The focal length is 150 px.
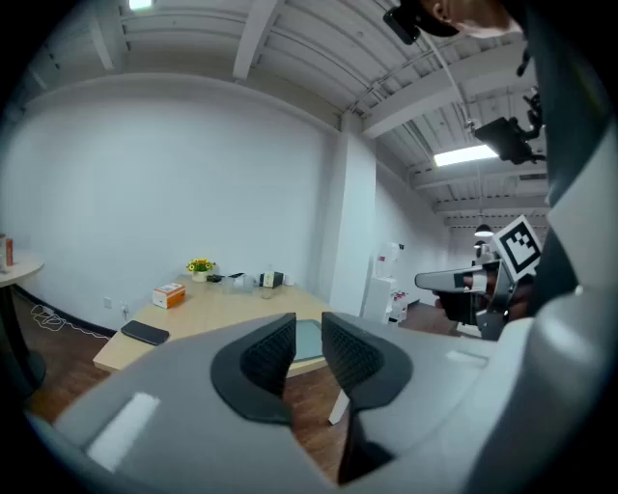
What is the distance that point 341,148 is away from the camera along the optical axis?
5.086ft

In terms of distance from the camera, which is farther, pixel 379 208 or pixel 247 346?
pixel 379 208

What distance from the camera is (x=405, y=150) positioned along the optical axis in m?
2.130

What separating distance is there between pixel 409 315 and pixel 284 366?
12.523ft

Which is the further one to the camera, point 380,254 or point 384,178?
point 384,178

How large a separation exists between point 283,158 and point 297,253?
0.969 meters

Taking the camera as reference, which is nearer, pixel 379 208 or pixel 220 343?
pixel 220 343

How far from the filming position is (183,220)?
0.923 metres

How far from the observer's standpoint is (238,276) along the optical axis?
1.020m

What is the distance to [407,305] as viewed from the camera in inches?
93.37

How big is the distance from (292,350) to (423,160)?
3595 millimetres

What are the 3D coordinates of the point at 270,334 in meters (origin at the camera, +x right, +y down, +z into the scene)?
(-0.023, 0.054, 0.079)

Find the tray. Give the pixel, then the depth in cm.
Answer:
(307, 338), 52.0 cm

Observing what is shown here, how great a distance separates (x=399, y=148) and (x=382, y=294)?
2531 millimetres

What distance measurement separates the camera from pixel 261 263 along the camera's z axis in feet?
4.186

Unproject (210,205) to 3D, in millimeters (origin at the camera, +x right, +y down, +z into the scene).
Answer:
(-793, -314, 1025)

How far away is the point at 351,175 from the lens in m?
1.481

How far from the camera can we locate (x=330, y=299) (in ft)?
4.599
